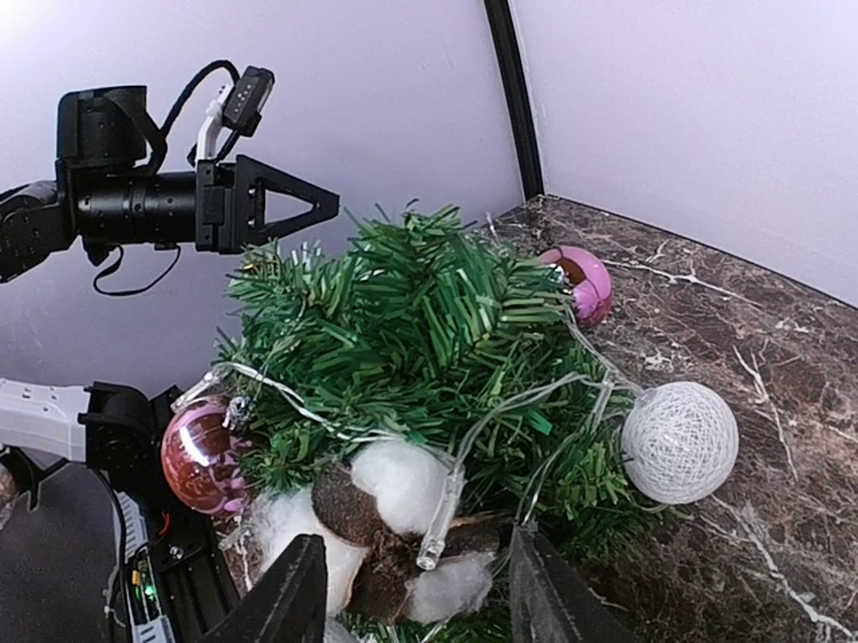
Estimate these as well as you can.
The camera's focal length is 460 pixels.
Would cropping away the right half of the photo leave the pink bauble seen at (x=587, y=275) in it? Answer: no
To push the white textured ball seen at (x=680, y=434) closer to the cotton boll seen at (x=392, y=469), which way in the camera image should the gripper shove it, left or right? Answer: left
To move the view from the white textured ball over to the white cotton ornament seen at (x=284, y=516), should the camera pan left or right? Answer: left
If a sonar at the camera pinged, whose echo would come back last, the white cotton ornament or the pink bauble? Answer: the pink bauble
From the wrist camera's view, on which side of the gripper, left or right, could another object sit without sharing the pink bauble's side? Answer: left
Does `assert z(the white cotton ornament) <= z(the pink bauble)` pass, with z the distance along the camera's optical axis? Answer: yes
